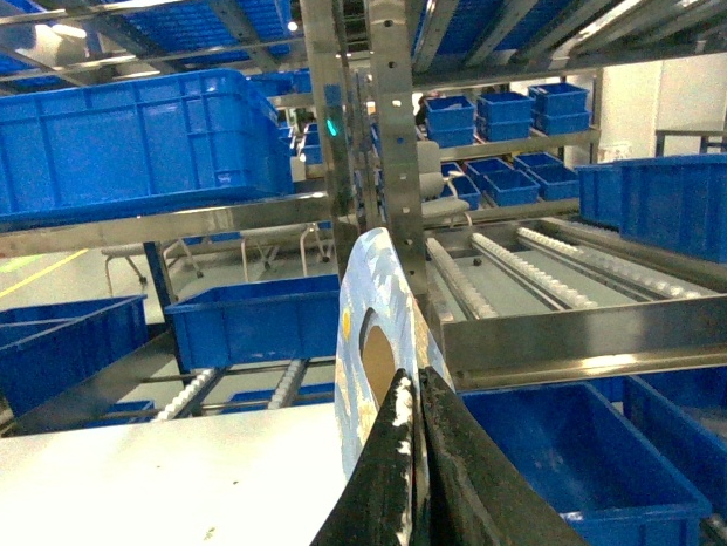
> Which is nearer to us in this shot, the conveyor located at (518, 264) or point (169, 526)?
Point (169, 526).
> If I'm looking through this camera, how far away is point (248, 135)?
684 mm.
> point (522, 503) vs point (156, 524), which is further away
Point (156, 524).
> Depth reading at point (655, 259)?
902 mm.
> How far is point (537, 36) from where the picture was taken?
1113 mm.
> Not the pixel distance, the real one: how far is the conveyor located at (518, 264) from point (537, 36)?
557 mm.
> In this picture, how far from the camera is point (16, 108)?
647 mm.
